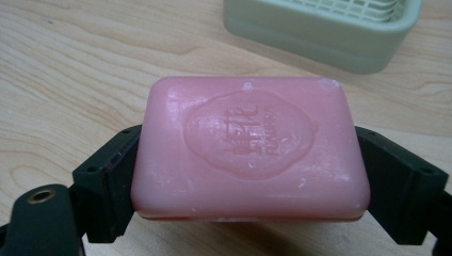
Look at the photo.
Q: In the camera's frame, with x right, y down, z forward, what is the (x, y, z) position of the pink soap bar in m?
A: (0.007, 0.009, 0.071)
